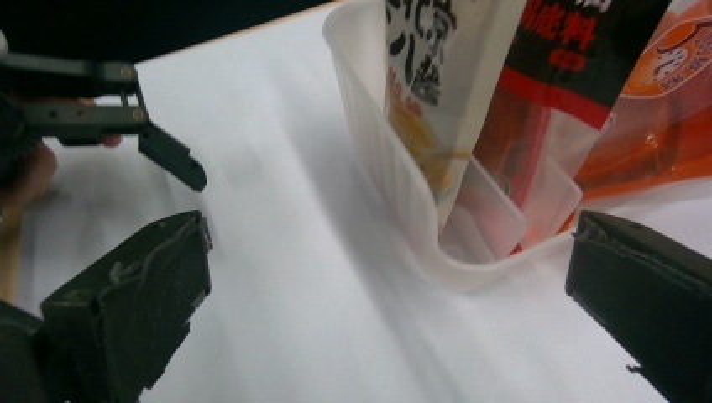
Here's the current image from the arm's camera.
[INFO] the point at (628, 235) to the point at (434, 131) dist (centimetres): 8.1
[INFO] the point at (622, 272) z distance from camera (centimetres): 7.1
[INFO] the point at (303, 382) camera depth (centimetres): 17.6
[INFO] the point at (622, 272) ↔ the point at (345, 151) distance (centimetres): 19.7
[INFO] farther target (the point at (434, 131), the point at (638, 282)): point at (434, 131)
